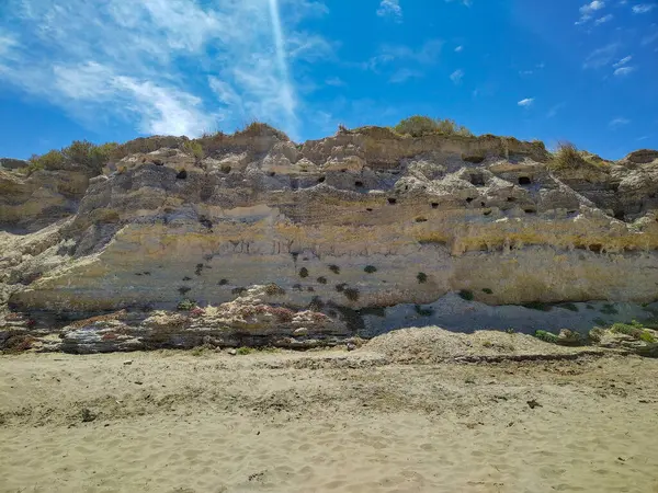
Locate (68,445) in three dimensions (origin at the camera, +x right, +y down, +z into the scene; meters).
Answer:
(-5.63, 4.30, 8.69)

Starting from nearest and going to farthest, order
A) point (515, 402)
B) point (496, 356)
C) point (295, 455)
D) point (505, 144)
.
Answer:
1. point (295, 455)
2. point (515, 402)
3. point (496, 356)
4. point (505, 144)

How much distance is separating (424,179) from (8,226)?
89.9ft

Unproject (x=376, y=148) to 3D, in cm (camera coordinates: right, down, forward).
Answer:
(299, -615, 2517)

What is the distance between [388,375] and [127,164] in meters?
19.4

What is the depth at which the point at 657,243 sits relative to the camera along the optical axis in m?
22.2

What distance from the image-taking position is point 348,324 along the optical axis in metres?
18.2

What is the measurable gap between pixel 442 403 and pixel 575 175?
20869 mm

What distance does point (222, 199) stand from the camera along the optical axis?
22438 millimetres

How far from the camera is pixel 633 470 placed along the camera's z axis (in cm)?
734

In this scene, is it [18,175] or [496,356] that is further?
[18,175]

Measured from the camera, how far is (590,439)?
8766 mm

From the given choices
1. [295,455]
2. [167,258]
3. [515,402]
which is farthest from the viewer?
[167,258]

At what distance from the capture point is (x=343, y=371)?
44.4ft

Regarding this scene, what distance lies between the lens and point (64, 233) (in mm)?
23469

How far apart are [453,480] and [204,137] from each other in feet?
77.6

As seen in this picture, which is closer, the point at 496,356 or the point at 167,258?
the point at 496,356

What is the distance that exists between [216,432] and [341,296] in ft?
36.4

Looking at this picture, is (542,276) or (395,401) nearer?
(395,401)

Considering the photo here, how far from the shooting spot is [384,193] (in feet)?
74.5

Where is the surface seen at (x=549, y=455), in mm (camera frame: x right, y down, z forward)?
(4415, 4174, 8031)

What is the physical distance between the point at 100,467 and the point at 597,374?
15069mm

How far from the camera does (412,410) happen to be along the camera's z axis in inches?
416
